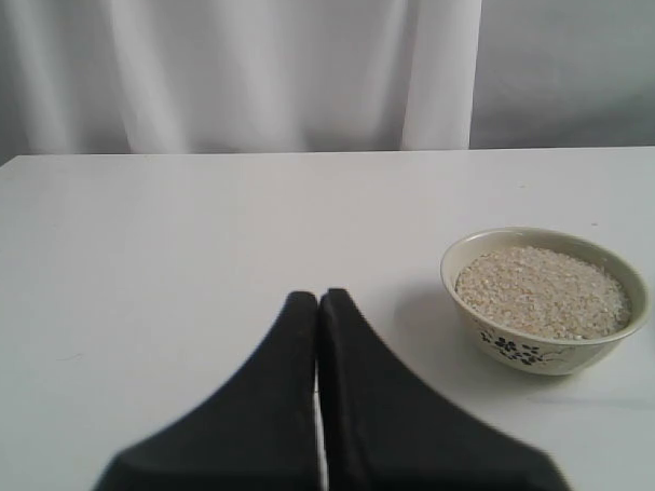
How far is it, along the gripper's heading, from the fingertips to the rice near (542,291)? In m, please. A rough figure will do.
About 0.21 m.

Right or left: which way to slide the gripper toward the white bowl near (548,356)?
Right.

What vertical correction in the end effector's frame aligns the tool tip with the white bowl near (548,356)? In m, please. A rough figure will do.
Down: 0.11 m.

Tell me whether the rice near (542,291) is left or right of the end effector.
Right.

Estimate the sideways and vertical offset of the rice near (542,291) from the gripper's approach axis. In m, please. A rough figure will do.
Right: 0.15 m, down: 0.11 m.

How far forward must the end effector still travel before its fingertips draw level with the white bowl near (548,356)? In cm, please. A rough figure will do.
About 15 cm.

